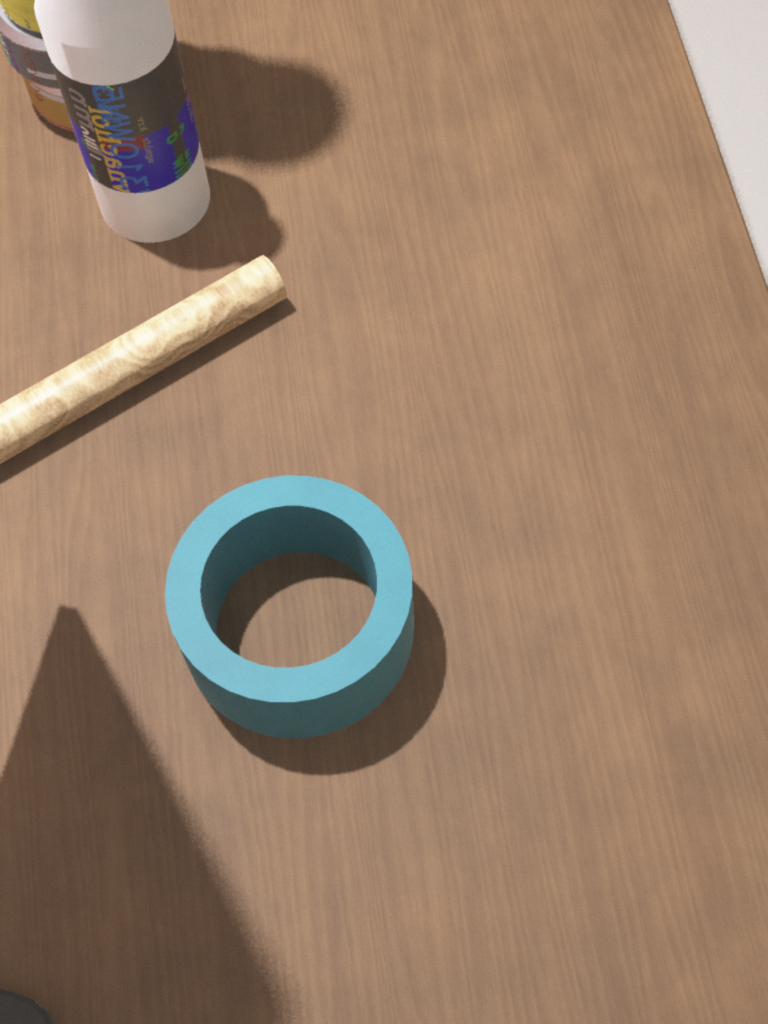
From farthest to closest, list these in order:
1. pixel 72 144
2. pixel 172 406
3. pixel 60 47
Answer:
pixel 72 144 > pixel 172 406 > pixel 60 47

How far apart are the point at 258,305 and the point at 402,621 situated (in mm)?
203

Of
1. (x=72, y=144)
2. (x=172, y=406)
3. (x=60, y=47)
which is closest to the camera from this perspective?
(x=60, y=47)

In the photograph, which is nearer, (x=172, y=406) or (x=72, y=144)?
(x=172, y=406)

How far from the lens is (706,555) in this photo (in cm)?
64.3

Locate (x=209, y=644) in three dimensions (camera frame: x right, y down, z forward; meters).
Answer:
(-0.073, 0.056, 0.580)

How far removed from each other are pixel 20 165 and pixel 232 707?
0.353 metres

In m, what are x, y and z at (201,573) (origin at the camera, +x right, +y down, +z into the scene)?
(-0.079, 0.026, 0.595)

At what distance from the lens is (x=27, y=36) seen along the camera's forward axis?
71.3cm

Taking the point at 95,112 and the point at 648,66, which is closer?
the point at 95,112

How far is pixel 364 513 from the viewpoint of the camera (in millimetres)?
605

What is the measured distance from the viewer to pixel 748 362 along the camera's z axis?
69.0 cm

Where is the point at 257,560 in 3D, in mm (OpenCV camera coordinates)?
(-59, 23, 646)

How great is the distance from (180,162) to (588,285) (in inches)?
8.57

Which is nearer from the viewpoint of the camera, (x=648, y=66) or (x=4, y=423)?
(x=4, y=423)

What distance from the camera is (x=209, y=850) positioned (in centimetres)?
58.8

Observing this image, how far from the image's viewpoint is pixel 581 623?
0.630m

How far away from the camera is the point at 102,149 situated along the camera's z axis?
26.61 inches

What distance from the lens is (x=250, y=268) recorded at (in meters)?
0.696

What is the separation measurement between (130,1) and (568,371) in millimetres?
269

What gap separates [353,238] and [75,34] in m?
0.184

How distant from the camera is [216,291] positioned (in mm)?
690

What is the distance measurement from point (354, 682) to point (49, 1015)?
0.591 ft
